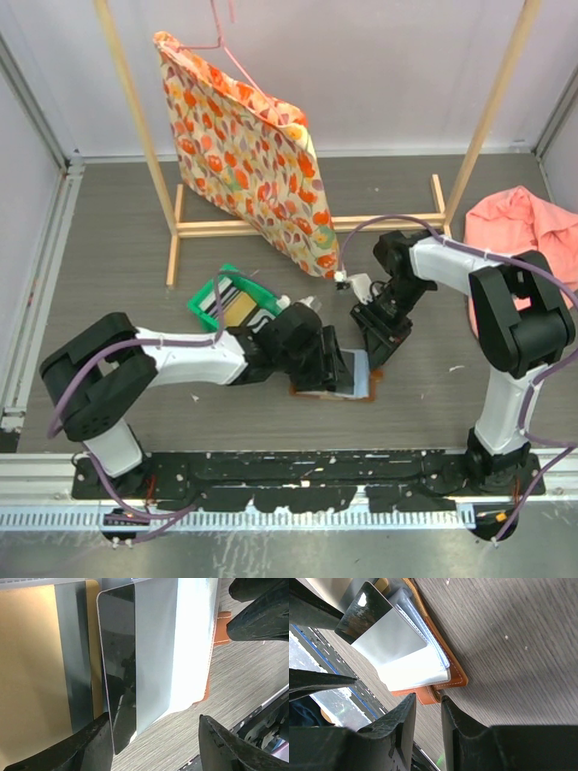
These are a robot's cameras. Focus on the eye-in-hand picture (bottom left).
finger-to-grey card at (145, 654) gap (centimeters): 3.6
